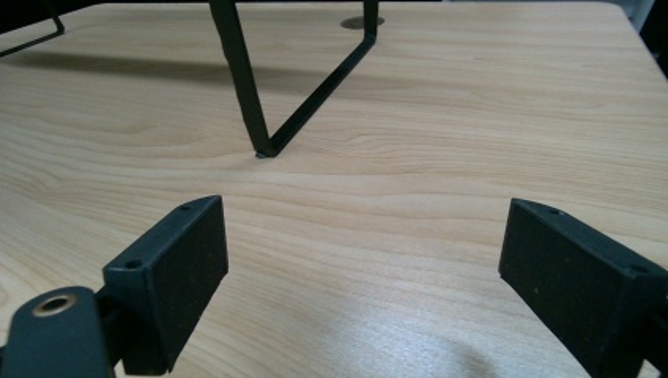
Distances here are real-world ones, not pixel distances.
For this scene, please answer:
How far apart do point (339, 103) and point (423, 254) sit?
0.137 metres

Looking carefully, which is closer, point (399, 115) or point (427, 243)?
point (427, 243)

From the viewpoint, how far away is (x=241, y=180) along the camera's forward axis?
0.607ft

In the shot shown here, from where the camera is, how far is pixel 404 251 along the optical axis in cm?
14.0

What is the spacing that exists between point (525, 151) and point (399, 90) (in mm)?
99

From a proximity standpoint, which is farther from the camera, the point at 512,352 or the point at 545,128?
the point at 545,128

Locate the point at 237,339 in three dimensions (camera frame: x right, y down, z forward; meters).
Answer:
(-0.034, 0.053, 0.119)

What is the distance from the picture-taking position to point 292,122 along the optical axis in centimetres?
22.3

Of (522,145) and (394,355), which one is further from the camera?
(522,145)

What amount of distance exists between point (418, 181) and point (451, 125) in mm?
58

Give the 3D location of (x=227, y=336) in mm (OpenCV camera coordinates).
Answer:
(-37, 52, 120)

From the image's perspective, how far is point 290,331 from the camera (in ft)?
0.391

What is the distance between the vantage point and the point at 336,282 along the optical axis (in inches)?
5.20

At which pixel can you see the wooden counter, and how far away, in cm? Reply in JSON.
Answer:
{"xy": [473, 118], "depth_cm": 21.0}

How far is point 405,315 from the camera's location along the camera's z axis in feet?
0.391

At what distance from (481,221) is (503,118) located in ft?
0.296

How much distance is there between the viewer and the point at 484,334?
0.112 meters

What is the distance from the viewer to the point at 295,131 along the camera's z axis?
216mm
